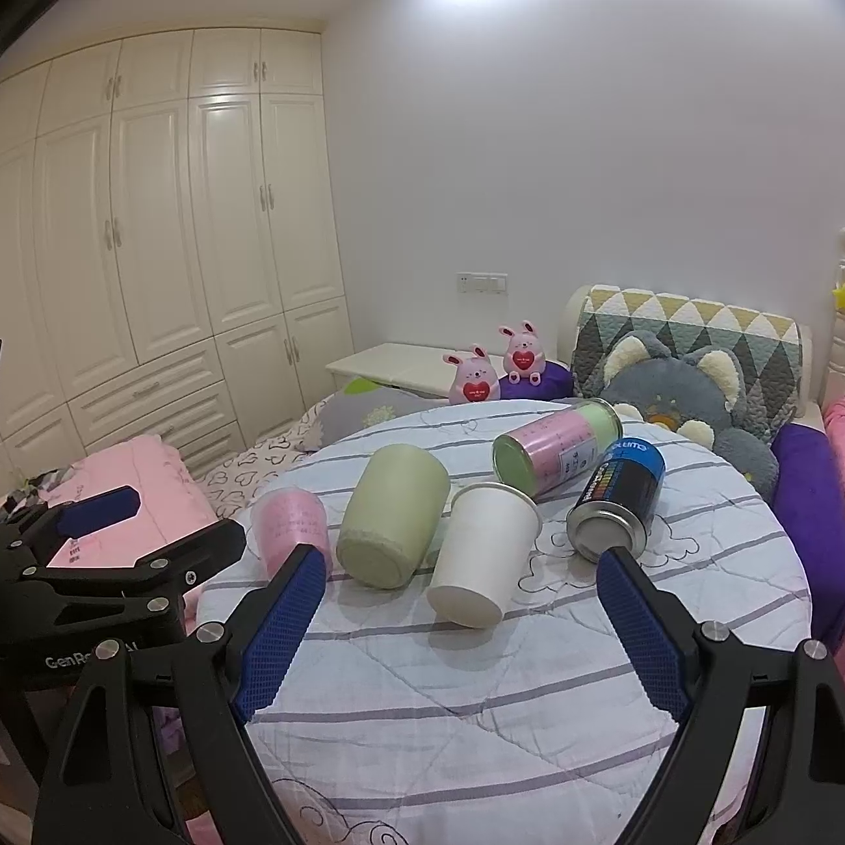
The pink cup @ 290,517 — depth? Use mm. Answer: I'd say 292 millimetres.
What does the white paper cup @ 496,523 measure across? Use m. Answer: About 0.057 metres.
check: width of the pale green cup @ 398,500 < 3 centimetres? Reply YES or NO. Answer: NO
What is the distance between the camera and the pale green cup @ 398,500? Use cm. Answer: It's roughly 29.5 centimetres from the lens.
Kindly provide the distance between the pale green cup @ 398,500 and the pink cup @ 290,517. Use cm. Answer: They're about 8.9 centimetres apart.
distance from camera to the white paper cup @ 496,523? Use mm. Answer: Roughly 268 millimetres from the viewpoint.
